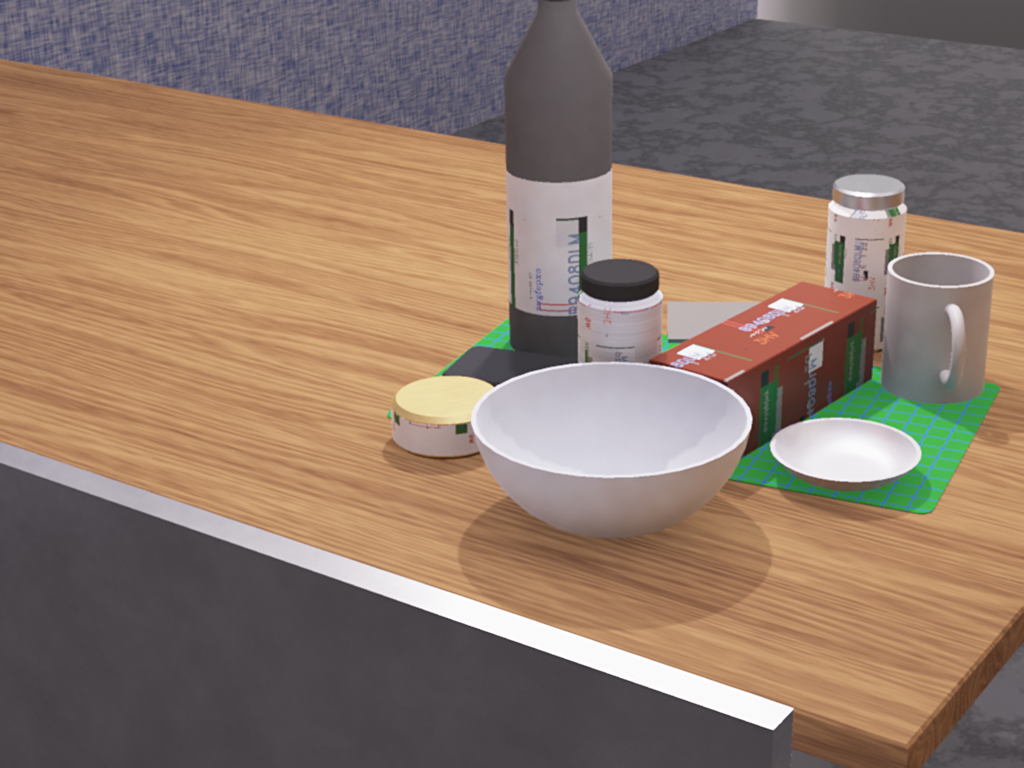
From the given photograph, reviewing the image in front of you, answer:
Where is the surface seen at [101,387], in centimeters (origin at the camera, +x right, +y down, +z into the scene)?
(-33.8, 0.3, 149.9)

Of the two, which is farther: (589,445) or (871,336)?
(871,336)

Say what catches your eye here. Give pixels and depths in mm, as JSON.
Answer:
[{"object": "box", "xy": [785, 355], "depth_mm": 1361}]

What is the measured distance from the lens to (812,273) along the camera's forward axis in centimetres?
171.8

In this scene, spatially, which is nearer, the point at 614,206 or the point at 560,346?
the point at 560,346

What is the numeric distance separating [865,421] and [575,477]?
0.960 feet

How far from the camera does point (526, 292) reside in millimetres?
1518

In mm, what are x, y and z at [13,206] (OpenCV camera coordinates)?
(-537, -191, 1962)

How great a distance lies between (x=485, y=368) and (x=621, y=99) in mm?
3940

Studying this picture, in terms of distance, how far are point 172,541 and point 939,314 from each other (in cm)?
66.4

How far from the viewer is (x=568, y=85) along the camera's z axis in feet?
4.72

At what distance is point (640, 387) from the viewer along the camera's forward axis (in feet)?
4.38

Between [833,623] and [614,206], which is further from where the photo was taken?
[614,206]

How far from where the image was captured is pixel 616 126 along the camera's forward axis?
16.605 feet

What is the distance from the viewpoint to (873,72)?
5.58 meters

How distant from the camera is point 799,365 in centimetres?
138.1

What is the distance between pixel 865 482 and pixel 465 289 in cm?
54.3

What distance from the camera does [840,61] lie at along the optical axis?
571.6cm
